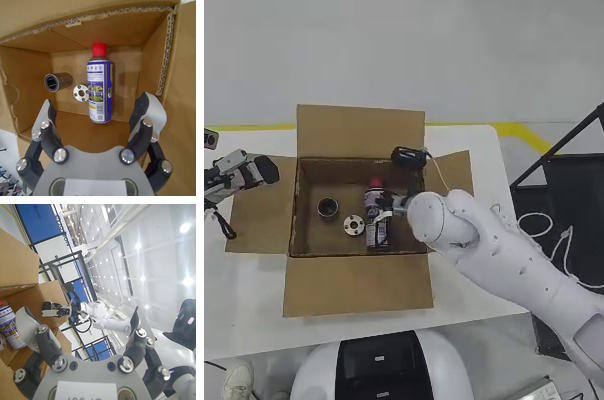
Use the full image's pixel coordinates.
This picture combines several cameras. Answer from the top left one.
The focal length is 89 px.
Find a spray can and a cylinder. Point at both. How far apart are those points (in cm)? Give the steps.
Spray can: pixel (99, 87), depth ≈ 20.3 cm
Cylinder: pixel (57, 82), depth ≈ 23.1 cm
Offset in the image plane ≈ 11.0 cm
Depth offset = 23.1 - 20.3 = 2.8 cm
Total distance = √(offset in the image plane² + depth offset²) = √(11.0² + 2.8²) = 11.4 cm
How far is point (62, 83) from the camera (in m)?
0.25
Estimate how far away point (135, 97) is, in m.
0.24
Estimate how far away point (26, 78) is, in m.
0.23
